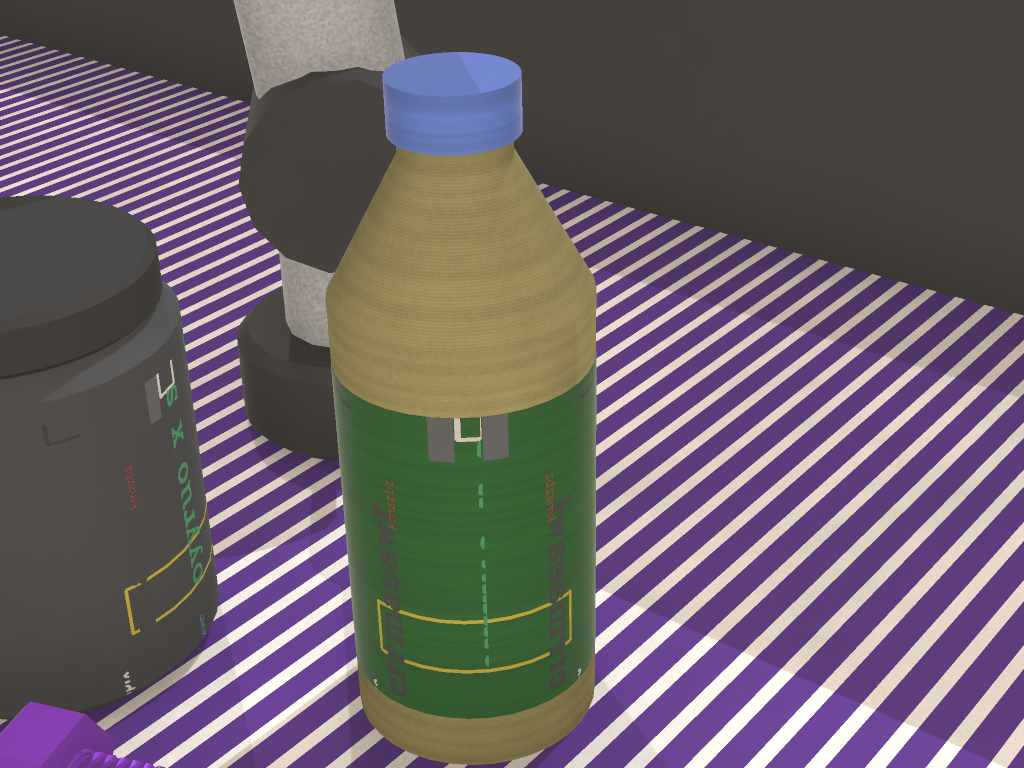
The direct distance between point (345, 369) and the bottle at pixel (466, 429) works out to three centimetres.
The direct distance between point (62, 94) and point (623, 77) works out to thirty-four centimetres.
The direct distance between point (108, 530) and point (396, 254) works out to eleven centimetres.
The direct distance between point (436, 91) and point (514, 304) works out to five centimetres.
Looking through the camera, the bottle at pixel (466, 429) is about thirty-five centimetres away.
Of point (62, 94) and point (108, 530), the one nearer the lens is point (108, 530).
